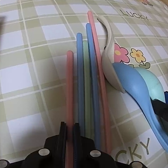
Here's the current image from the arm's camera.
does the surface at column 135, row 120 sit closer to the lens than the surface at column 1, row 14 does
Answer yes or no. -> yes
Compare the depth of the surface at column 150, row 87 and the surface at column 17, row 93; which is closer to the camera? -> the surface at column 17, row 93
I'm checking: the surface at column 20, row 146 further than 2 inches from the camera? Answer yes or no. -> yes
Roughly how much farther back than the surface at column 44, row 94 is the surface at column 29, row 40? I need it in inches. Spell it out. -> one inch
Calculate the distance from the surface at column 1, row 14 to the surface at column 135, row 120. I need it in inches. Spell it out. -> ten inches
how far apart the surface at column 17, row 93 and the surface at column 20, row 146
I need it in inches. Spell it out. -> two inches
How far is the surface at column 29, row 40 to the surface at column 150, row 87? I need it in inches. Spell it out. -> seven inches
